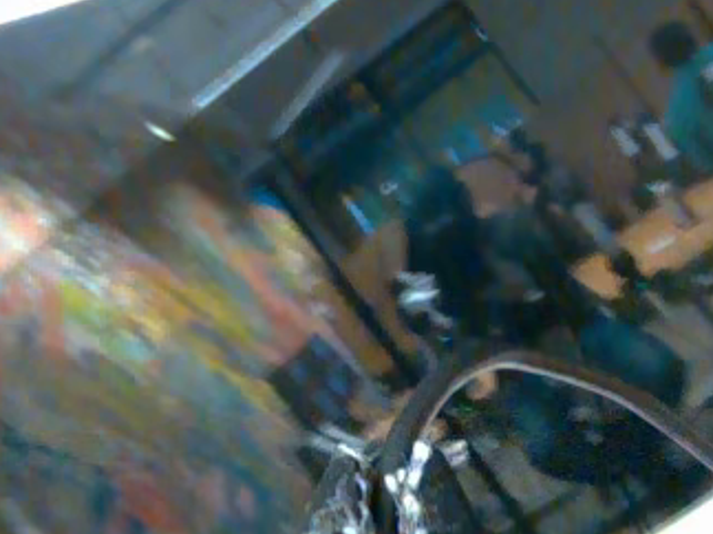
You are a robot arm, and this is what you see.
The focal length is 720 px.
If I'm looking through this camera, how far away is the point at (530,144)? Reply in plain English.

In camera coordinates, the point at (530,144) has a depth of 3.28 m.

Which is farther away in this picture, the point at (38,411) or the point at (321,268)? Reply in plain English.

Of the point at (38,411) and the point at (321,268), the one farther from the camera is the point at (321,268).

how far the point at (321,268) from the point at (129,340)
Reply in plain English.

Measured in 3D, the distance from the point at (321,268) to the point at (129,340) is 1.48 m.

